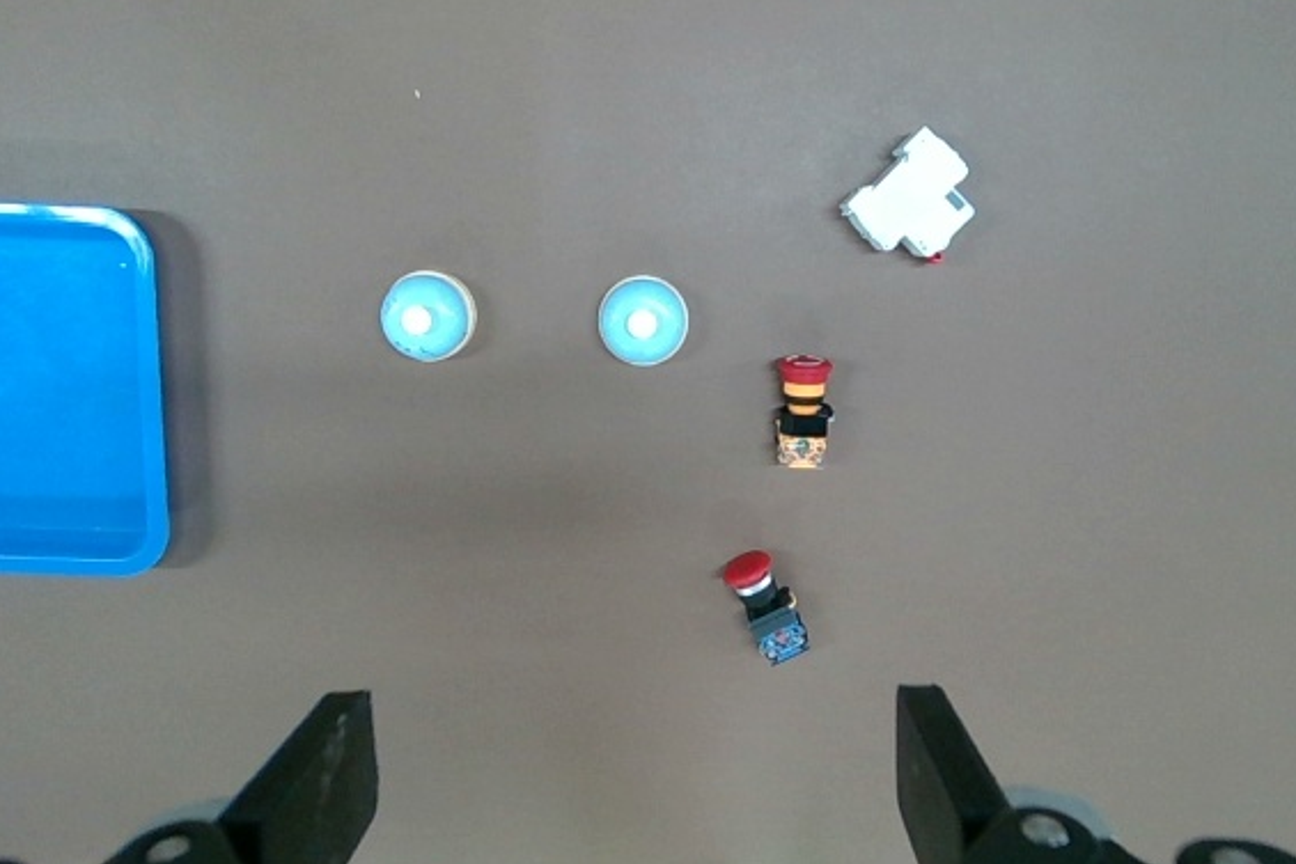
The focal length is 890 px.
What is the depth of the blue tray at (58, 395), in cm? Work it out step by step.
Physical size ≈ 26.2 cm
Edges: (61, 207), (61, 574)
Apparent size = 574 − 207 = 367 px
Depth = focal length × physical size / apparent size = 890 × 26.2 / 367 = 63.5 cm
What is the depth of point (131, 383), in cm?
64.4
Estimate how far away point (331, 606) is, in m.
0.676
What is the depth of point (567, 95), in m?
0.617
